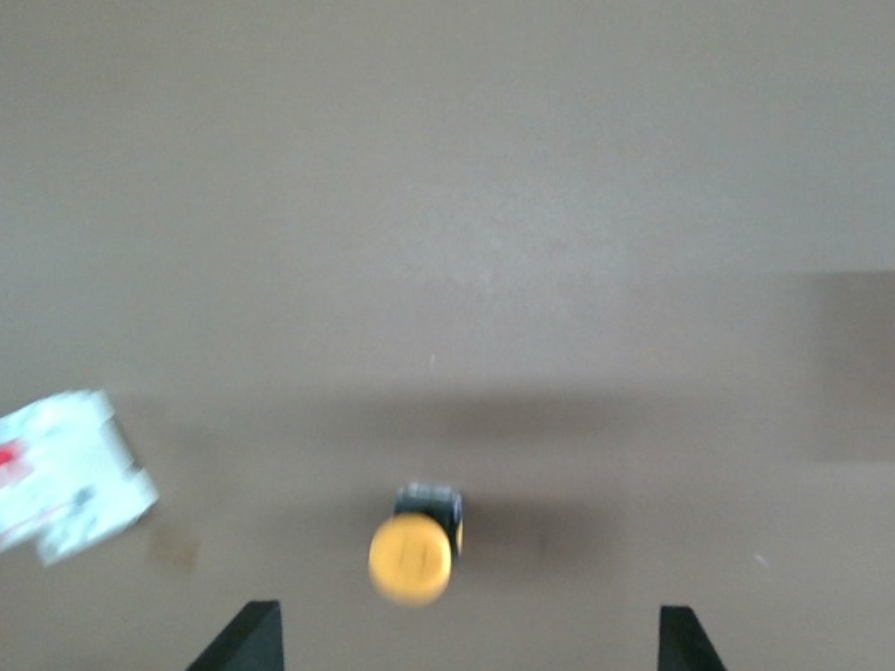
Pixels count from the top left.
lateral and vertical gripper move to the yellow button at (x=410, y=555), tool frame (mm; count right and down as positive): (-40, 35)
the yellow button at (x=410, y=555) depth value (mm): 303
